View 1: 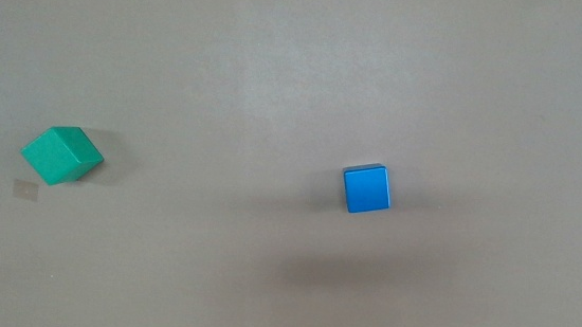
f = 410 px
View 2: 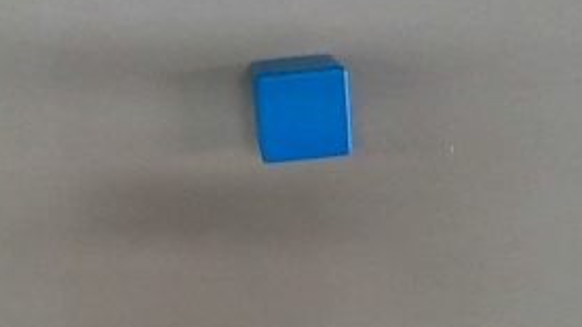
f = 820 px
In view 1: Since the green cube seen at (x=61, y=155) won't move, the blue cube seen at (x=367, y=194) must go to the left in the image to meet it.
